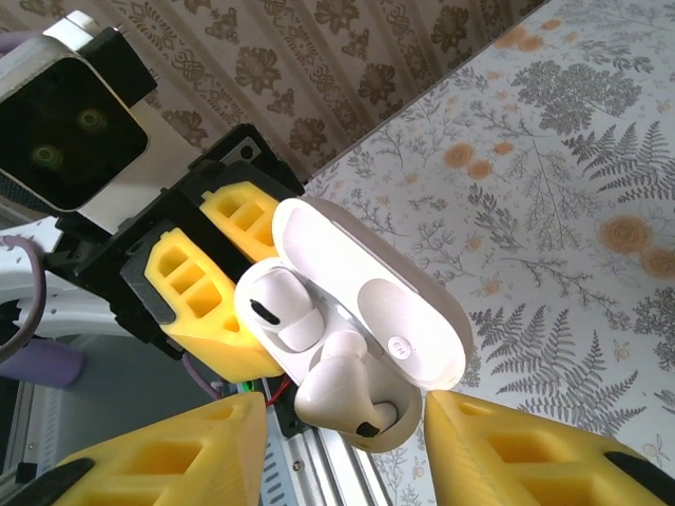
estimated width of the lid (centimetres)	1.8
